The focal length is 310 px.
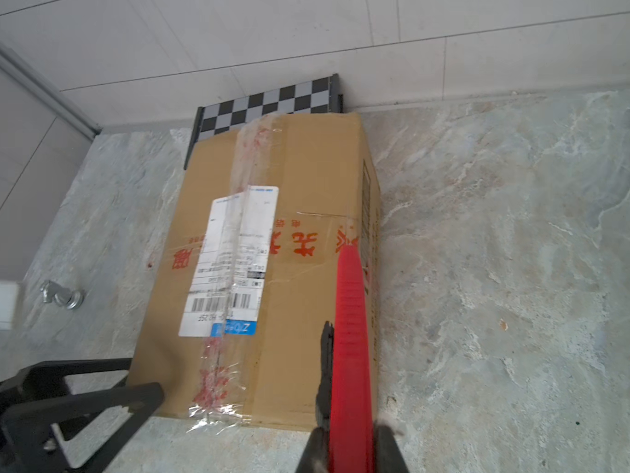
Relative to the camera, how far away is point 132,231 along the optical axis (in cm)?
55.6

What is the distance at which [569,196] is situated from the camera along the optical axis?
342 mm

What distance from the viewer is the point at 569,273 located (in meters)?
0.306

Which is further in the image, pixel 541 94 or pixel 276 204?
pixel 541 94

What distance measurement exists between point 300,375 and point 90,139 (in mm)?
772

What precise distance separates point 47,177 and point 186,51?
0.399 m

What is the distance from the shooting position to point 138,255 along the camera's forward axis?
526mm

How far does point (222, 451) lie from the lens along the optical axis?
1.137 ft

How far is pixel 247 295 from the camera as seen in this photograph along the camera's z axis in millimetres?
260

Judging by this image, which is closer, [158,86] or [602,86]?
[602,86]

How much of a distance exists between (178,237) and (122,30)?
39.1 centimetres

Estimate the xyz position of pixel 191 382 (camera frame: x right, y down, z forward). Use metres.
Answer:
(-0.096, 0.108, 0.246)

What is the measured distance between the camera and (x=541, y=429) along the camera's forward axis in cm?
25.6

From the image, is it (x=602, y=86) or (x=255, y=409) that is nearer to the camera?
(x=255, y=409)

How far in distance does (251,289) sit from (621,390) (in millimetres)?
349

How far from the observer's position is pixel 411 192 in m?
0.414

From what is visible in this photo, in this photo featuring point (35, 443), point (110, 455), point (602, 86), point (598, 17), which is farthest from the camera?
point (602, 86)

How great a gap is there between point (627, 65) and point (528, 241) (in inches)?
10.48

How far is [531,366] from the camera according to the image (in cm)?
28.0

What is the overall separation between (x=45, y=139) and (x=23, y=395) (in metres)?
0.633

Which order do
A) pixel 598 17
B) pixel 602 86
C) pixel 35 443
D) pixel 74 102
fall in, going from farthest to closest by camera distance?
pixel 74 102
pixel 602 86
pixel 598 17
pixel 35 443

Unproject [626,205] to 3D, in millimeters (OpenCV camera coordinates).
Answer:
(346, -32, 317)

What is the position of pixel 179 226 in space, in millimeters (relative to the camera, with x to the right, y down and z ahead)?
(-140, -8, 343)
